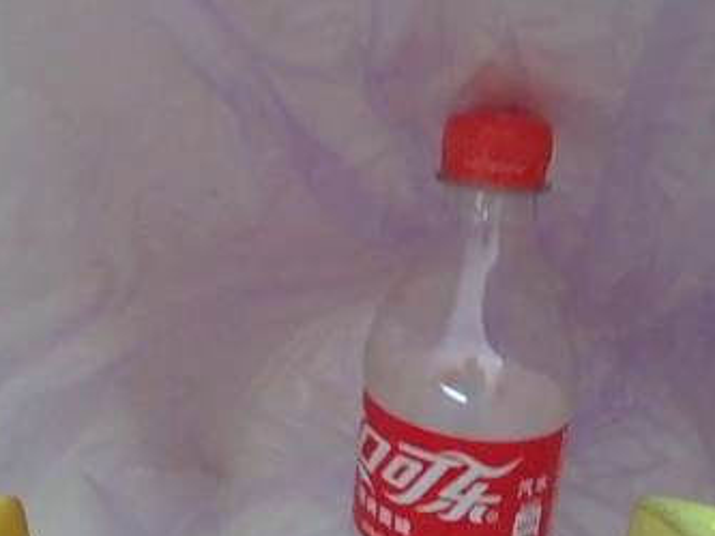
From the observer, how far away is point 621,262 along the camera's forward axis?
0.889 ft

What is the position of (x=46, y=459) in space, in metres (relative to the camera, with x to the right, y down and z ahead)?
(-0.086, 0.053, 0.229)

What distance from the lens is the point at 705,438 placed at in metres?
0.320

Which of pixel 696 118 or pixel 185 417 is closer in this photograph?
pixel 696 118

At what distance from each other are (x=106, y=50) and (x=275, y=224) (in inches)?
4.38

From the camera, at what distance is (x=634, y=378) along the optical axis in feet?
1.086

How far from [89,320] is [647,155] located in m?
0.160

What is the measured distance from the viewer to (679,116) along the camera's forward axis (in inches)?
7.92

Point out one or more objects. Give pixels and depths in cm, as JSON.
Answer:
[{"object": "cola bottle", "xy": [467, 464], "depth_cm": 23.2}]

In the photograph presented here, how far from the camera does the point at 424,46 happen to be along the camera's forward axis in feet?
0.694

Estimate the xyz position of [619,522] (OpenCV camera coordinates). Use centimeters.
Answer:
(10.1, 9.8, 33.4)

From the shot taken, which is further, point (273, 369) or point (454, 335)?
point (273, 369)

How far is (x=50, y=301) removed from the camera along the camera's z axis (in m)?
0.220

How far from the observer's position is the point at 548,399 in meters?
0.239

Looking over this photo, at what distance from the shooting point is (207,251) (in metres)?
0.270

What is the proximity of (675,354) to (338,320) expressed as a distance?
0.435 ft

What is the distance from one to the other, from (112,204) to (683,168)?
0.482ft

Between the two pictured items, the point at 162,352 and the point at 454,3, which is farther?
the point at 162,352
